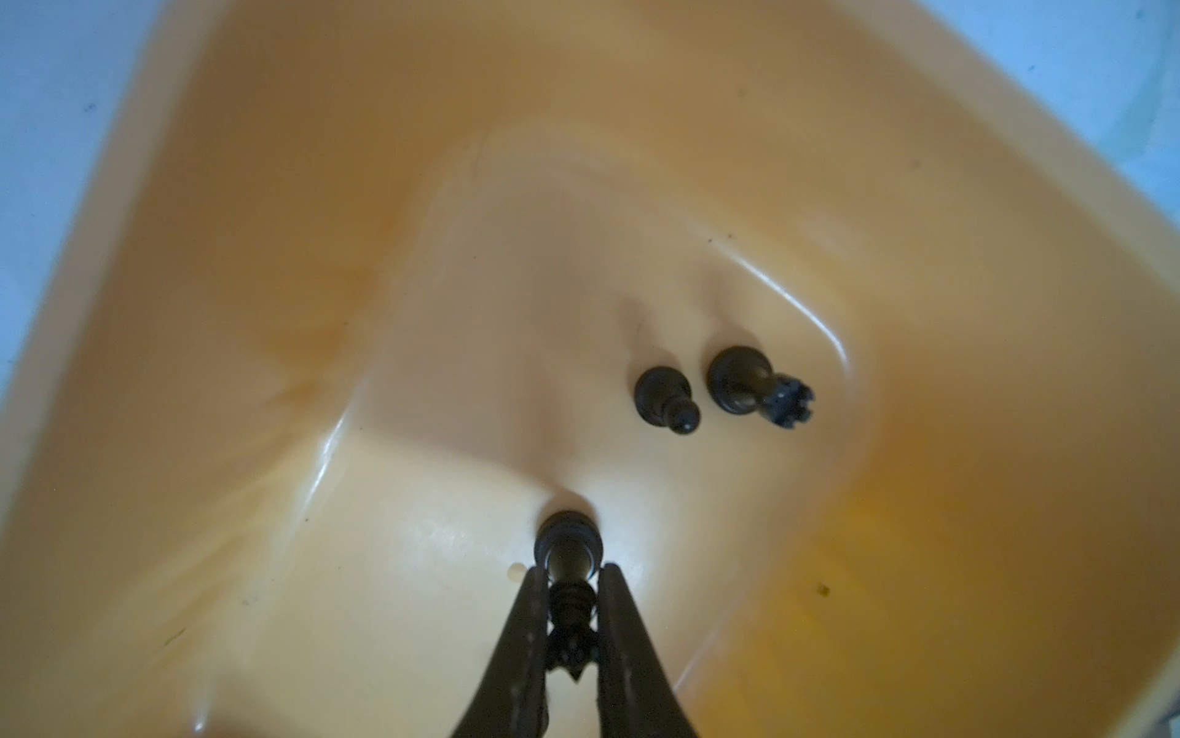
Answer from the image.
Q1. Would you say the black pawn at (665,403) is wider than 0.03 meters? Yes or no?
A1. no

Q2. Order the black pawn at (665,403) and the yellow tray at (191,333) by distance to the camera: which is closest? Reply in plain English.
A2. The yellow tray, I think.

Q3. Quick one: depth of the black queen at (571,561)? Answer in meters. No need to be exact. Reply in plain English.
A3. Maybe 0.11 meters.

